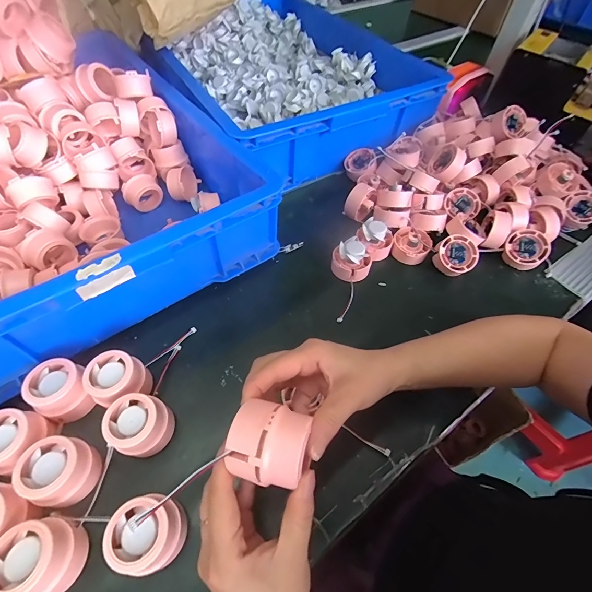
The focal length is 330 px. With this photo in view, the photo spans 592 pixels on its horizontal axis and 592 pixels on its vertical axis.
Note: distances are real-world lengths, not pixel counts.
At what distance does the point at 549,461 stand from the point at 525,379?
2.839ft

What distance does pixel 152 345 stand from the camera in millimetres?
397

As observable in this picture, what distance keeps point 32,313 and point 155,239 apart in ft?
0.407

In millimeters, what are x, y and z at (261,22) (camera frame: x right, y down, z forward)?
(-82, -647, 779)

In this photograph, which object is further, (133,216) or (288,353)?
(133,216)

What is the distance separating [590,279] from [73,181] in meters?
0.733

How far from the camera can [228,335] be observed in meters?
0.407

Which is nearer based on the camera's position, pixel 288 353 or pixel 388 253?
pixel 288 353

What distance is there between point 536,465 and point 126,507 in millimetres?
1122

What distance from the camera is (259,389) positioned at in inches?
9.96

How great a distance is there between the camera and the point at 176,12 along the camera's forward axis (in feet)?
1.634

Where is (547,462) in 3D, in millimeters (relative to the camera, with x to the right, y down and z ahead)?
(715, 472, 935)

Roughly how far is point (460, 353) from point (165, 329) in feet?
1.092

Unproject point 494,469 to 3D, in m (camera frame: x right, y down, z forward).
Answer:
(0.590, 0.515, 0.982)

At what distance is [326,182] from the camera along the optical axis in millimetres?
567

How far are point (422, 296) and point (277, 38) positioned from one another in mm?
744

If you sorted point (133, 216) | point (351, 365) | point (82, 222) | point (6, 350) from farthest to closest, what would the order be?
point (133, 216) → point (82, 222) → point (6, 350) → point (351, 365)

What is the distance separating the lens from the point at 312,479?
0.724ft

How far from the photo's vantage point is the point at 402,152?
544 millimetres

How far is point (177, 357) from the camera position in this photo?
389 mm

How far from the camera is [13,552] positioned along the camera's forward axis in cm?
25.1

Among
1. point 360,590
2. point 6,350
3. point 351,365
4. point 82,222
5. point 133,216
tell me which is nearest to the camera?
point 351,365
